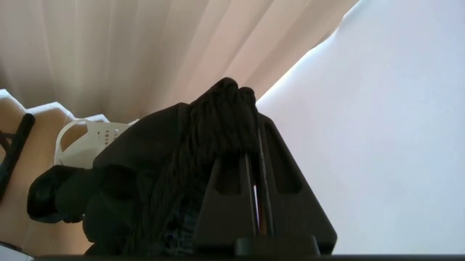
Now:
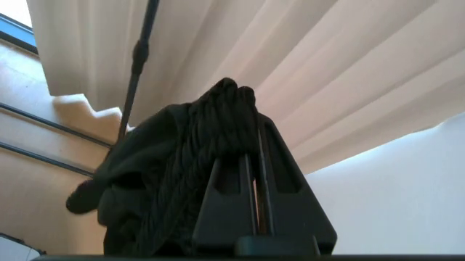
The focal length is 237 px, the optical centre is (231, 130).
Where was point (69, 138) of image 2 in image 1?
out of view
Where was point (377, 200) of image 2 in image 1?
[291, 122]
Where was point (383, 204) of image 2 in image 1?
[296, 124]
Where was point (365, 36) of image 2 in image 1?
out of view
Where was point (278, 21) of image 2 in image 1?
out of view
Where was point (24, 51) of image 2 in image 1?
out of view
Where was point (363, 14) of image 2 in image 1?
out of view
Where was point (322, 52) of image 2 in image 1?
out of view
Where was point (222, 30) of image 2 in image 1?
out of view
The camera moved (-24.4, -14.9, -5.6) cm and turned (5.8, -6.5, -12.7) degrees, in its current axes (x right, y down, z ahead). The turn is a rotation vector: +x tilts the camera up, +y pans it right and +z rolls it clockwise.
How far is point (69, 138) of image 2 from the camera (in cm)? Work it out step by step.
In image 1: out of view, so can't triangulate
Estimated depth ~ 106.8 cm
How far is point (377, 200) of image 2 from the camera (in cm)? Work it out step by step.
In image 1: (291, 122)
Lens distortion: small
With the camera's turn undone = (291, 122) rotated by (-5.8, 6.5, 12.7) degrees = (318, 163)
Disparity in x = 318 - 377 = -59 px
Pixels from centre = 318 - 231 = 87 px
Depth = (focal length * move right - pixels from centre * move ahead) / disparity = (237 * (-24.4) - 87 * (-5.6)) / (-59) = (-5782.8 - (-487.2)) / (-59) = -5295.6 / (-59) = 89.8 cm
